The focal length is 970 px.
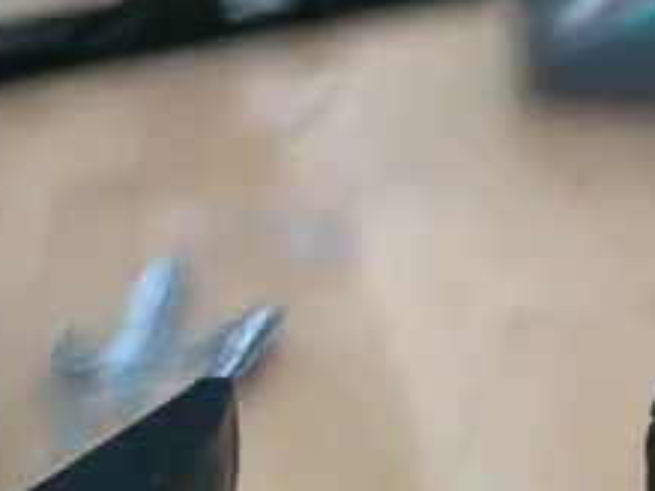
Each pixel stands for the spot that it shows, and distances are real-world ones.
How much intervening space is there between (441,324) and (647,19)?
192 mm

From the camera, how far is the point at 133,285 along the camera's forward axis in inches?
16.55

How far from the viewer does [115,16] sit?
0.62 metres

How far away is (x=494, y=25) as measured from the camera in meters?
0.58

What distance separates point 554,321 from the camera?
365 millimetres

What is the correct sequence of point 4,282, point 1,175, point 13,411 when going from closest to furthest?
point 13,411
point 4,282
point 1,175

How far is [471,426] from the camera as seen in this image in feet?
1.08

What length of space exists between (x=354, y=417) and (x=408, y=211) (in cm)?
12.7

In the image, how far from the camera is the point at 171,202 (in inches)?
18.55

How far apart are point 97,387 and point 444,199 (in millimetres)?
175

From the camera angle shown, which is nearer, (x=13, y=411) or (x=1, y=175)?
(x=13, y=411)

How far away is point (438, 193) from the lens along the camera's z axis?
0.45 meters

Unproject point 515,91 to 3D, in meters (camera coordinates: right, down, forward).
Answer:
(0.101, -0.082, 0.515)

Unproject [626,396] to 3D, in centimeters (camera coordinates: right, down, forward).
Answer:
(10.3, 5.2, 33.0)

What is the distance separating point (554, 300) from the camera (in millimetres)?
375

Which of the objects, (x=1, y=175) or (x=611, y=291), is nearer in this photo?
(x=611, y=291)

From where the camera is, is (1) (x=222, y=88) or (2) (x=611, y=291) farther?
(1) (x=222, y=88)

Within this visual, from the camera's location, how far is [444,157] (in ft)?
1.54

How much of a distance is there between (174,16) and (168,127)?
0.351 ft

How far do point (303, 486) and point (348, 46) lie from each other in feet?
1.11

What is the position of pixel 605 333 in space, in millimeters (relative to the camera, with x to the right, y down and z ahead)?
(103, 33, 356)

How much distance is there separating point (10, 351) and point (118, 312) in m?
0.05

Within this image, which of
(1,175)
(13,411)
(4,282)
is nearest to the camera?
(13,411)
